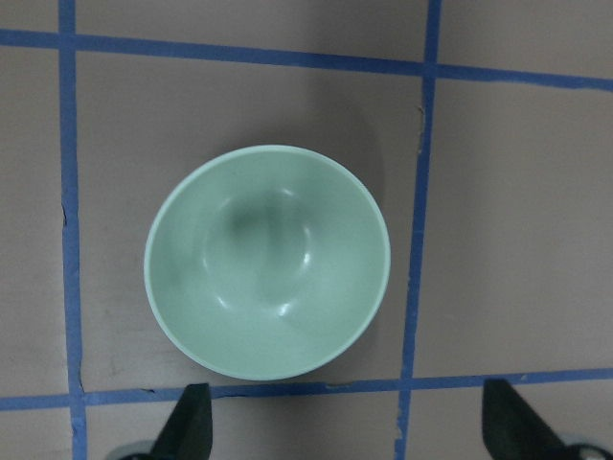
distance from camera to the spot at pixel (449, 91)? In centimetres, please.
~32.2 centimetres

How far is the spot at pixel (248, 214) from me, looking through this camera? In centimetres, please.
~29.7 centimetres

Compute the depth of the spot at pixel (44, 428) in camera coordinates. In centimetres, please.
~31.0 centimetres

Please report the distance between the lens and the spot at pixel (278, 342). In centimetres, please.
~29.0 centimetres

